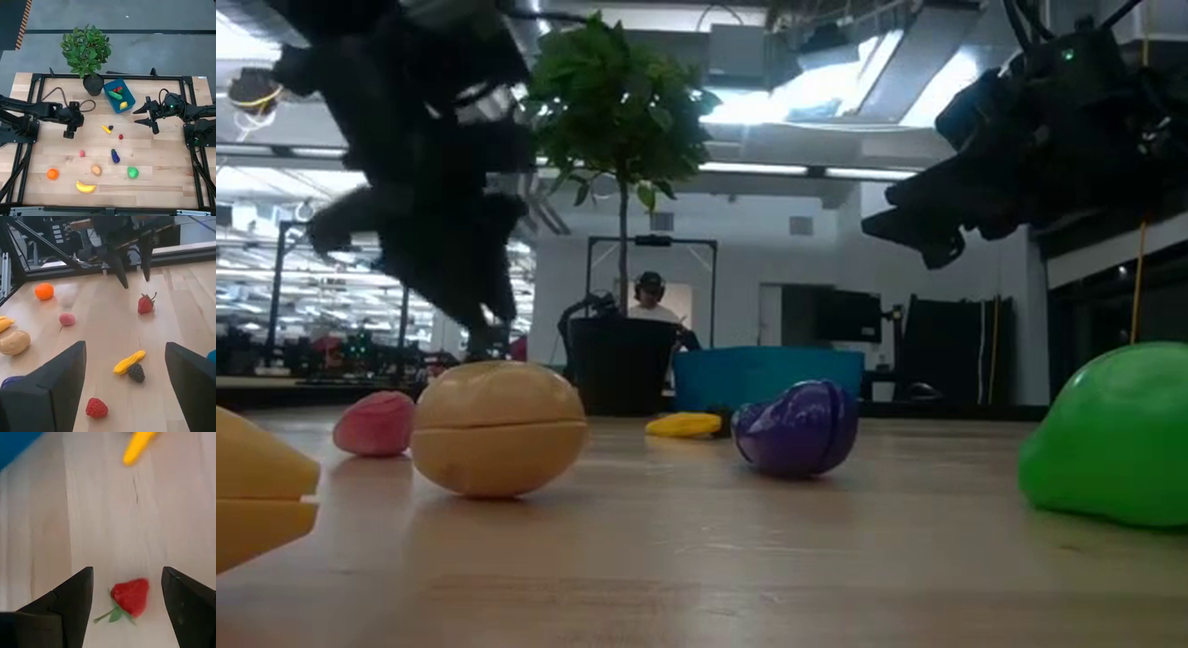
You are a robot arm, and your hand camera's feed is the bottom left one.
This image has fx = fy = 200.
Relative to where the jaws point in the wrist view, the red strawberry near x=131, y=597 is 5 cm down.
